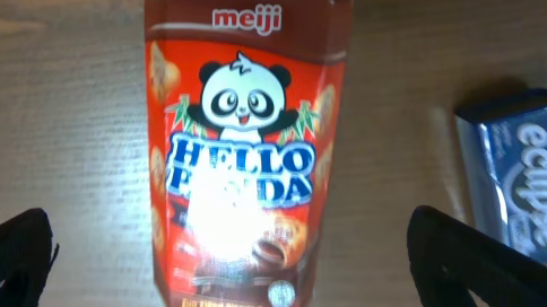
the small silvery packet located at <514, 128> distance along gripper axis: 63 mm.
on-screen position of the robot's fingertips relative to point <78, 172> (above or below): Below.
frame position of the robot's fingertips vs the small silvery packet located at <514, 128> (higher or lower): Lower.
